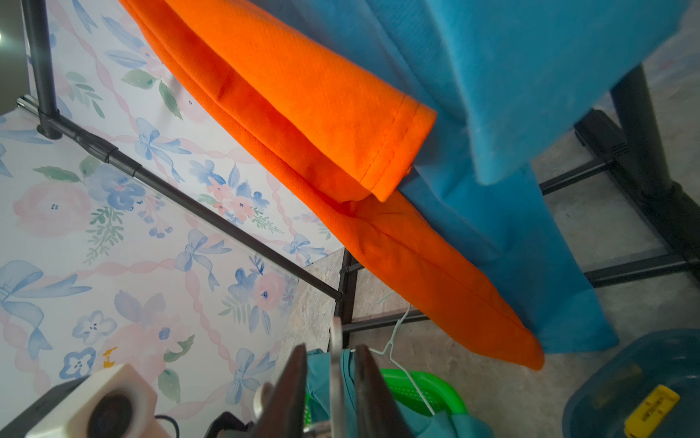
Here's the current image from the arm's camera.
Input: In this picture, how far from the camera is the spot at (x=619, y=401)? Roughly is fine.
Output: 0.25 m
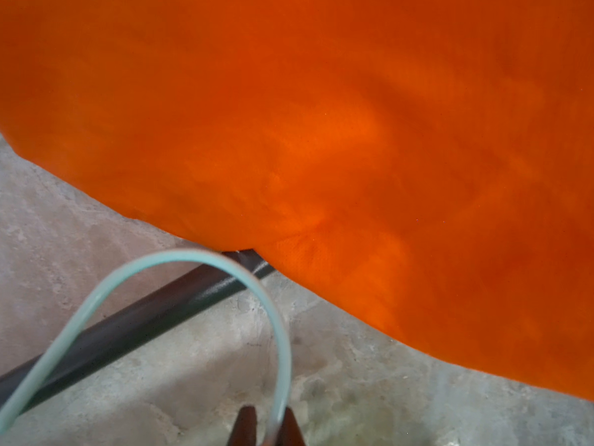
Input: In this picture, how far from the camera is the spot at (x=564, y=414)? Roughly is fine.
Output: 0.21 m
